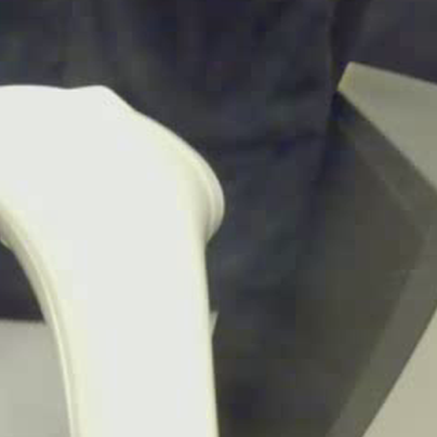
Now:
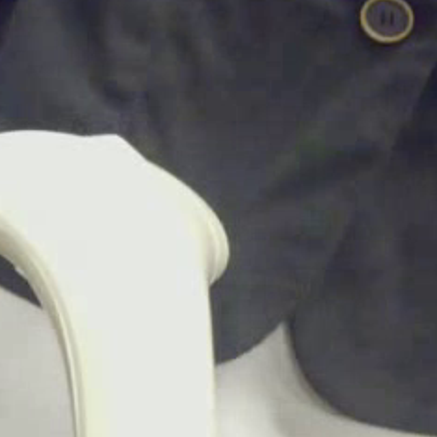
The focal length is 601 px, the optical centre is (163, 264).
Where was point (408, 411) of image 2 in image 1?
[12, 297]
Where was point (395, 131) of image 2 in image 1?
out of view
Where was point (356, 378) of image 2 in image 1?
out of view
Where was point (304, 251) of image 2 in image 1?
out of view
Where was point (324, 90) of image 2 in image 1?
out of view
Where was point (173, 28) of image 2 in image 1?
out of view
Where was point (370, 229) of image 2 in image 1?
out of view
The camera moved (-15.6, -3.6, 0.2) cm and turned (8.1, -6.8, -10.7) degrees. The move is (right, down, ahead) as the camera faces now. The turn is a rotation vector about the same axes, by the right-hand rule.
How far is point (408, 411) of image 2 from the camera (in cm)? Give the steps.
Match in image 1: (12, 297)
Lens distortion: too large to triangulate
Depth: about 25.8 cm
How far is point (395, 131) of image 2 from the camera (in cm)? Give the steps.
Match in image 1: out of view, so can't triangulate
Depth: about 21.9 cm
